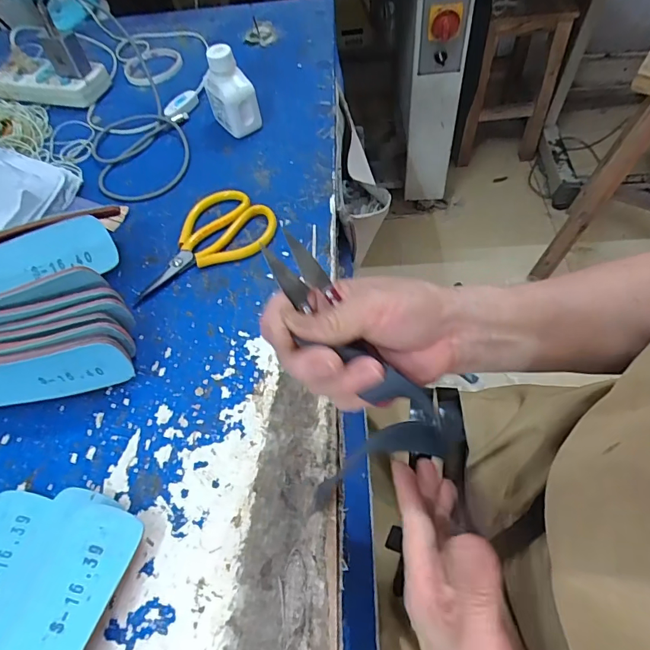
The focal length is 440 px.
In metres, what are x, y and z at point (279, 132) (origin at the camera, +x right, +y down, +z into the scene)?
(-0.059, -0.246, 0.566)

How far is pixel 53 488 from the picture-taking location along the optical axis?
1.153ft

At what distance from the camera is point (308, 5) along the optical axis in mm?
720

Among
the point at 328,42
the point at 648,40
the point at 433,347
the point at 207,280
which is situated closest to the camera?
the point at 433,347

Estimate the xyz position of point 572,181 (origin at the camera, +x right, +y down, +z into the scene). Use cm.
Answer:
(72.9, -42.4, 130.5)

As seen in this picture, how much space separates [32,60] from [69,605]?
0.722 m

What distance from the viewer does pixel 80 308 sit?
1.202 ft

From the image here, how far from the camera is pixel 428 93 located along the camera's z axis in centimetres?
105.9

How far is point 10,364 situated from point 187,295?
157 mm

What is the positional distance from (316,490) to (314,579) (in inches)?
2.30

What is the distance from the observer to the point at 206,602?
11.89 inches

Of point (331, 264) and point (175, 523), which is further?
point (331, 264)

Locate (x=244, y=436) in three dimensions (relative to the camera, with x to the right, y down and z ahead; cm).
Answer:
(-6.6, 9.2, 36.2)

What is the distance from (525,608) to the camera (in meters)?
0.353

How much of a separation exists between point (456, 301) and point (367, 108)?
1.387 meters

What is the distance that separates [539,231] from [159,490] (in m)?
1.274

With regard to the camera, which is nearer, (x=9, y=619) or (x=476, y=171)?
(x=9, y=619)

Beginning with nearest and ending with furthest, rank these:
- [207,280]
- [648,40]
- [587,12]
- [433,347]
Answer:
[433,347] → [207,280] → [587,12] → [648,40]

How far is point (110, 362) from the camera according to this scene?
0.365 metres

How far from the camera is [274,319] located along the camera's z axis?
228 mm

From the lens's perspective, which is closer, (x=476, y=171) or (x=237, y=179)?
(x=237, y=179)

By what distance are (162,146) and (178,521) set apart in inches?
17.91

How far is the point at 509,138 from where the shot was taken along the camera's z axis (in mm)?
1484
